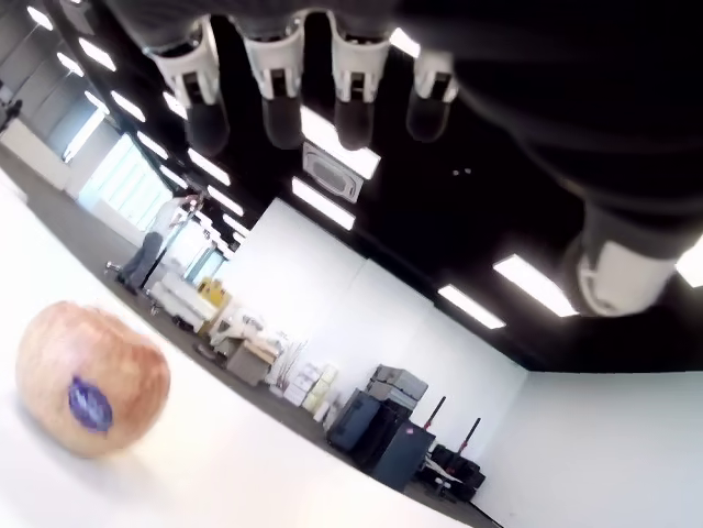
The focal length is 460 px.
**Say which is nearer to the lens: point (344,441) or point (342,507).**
point (342,507)

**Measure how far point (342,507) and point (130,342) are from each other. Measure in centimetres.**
30.3

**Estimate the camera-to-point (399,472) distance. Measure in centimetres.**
292.4

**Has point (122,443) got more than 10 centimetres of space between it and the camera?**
Yes.

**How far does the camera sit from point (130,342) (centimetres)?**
18.6

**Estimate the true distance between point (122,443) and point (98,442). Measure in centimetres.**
1.3

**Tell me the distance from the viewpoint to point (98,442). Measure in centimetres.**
16.9

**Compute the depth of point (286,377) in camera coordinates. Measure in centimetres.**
398.2

